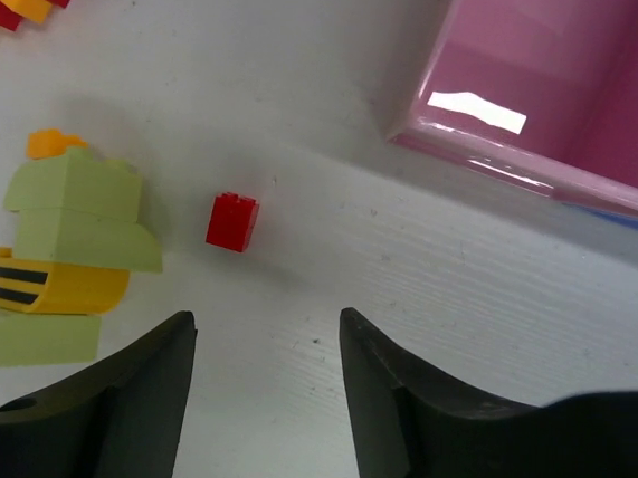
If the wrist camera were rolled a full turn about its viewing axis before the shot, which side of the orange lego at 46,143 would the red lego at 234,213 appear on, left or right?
right

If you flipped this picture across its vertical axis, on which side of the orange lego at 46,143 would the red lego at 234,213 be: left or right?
left

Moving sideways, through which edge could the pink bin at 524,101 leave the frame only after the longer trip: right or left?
left

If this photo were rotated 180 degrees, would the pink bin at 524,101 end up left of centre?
yes

